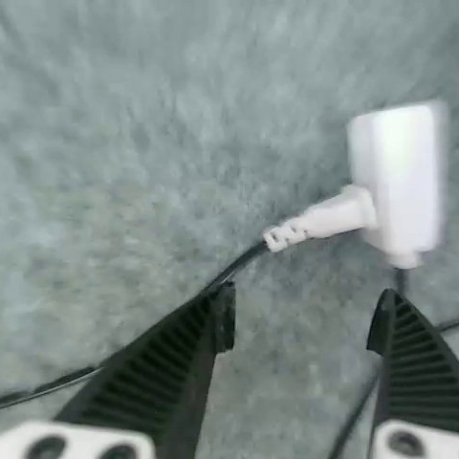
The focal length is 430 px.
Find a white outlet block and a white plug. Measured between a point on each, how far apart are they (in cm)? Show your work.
White outlet block: at (401, 176), depth ≈ 14.3 cm
White plug: at (324, 220), depth ≈ 14.7 cm
Offset in the image plane ≈ 2.9 cm
Depth offset = 14.7 − 14.3 = 0.4 cm
Total distance = √(offset in the image plane² + depth offset²) = √(2.9² + 0.4²) = 2.9 cm
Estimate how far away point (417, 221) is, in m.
0.148
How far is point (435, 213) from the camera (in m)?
0.151
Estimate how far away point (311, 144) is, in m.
0.158
